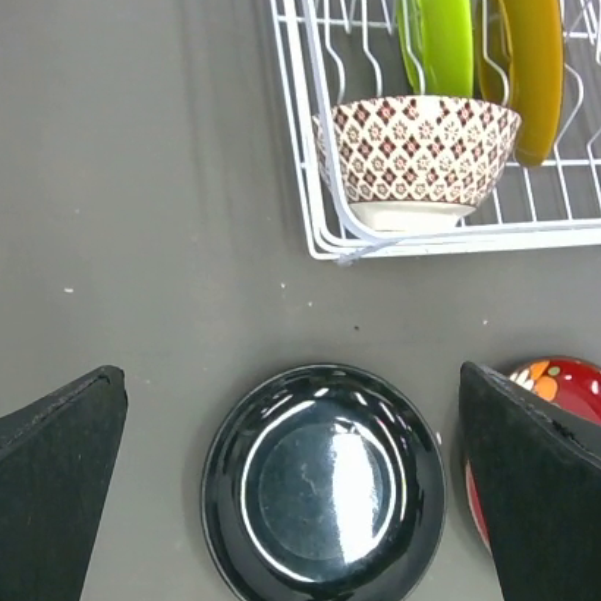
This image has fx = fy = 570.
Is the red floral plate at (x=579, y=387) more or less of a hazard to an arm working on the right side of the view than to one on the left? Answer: more
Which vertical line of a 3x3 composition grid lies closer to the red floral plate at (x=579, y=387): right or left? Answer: right
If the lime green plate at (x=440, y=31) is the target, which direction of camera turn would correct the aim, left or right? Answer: right
